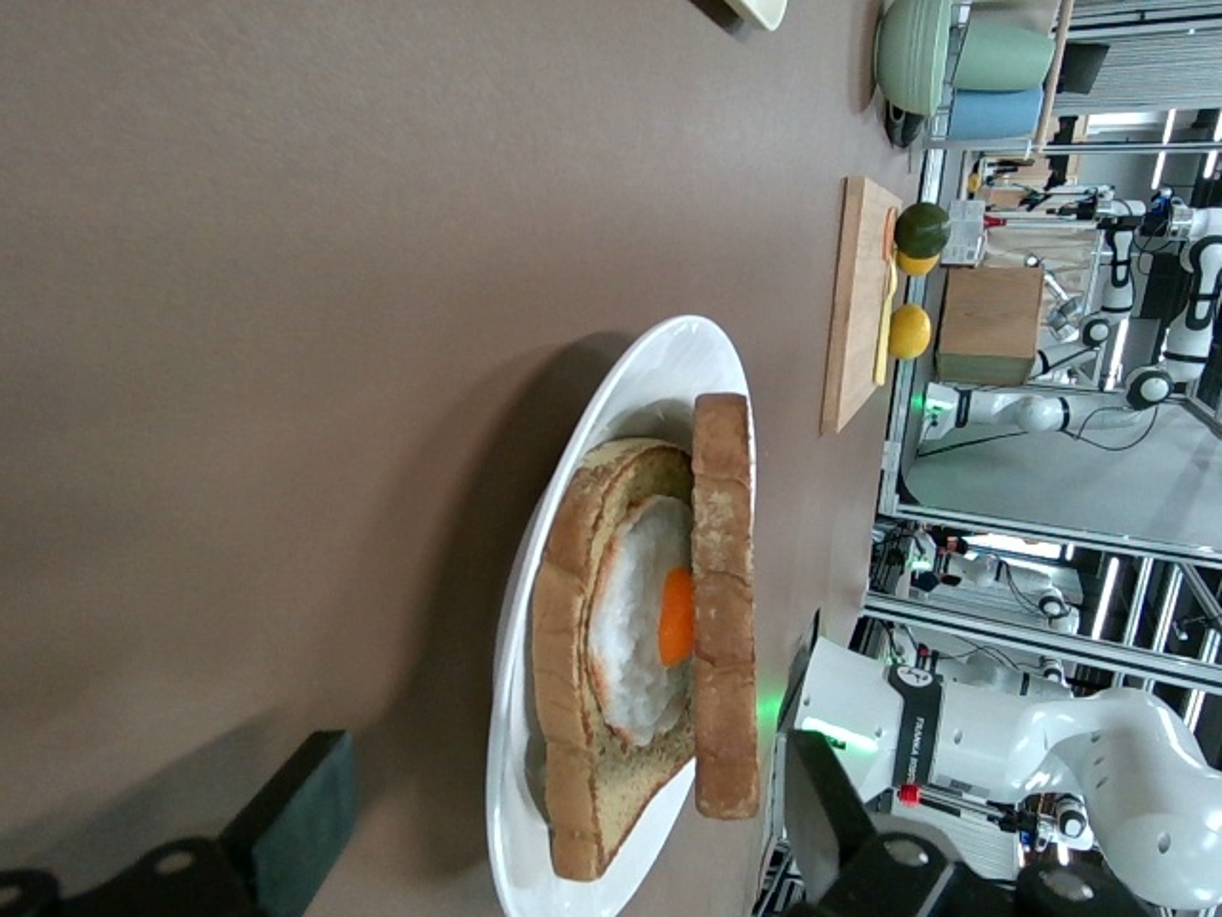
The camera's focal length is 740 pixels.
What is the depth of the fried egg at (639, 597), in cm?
25.9
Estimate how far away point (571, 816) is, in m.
0.234
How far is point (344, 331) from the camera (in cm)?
15.6
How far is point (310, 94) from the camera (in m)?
0.140
